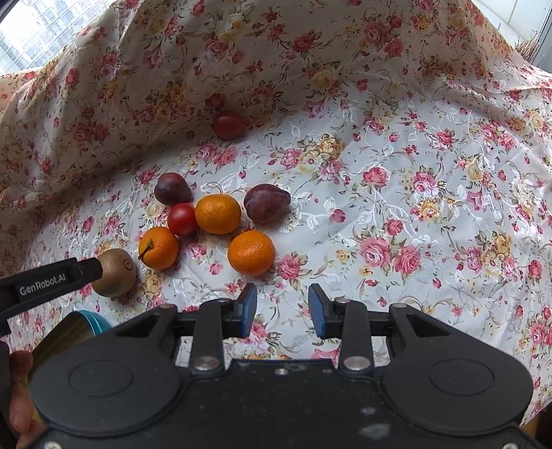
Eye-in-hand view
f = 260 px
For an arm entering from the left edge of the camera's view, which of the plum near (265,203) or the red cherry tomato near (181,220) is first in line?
The red cherry tomato.
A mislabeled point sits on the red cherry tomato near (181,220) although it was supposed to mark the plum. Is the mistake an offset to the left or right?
Left.
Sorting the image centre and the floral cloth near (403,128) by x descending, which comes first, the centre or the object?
The object.
